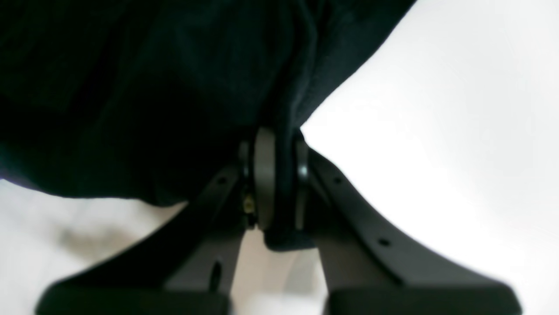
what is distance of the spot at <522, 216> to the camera 95 millimetres
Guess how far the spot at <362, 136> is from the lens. 107 millimetres
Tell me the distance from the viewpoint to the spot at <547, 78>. 96 millimetres
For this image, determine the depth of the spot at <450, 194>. 100 millimetres
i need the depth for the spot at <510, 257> 96 millimetres
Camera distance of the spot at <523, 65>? 98 millimetres
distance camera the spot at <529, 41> 98 millimetres
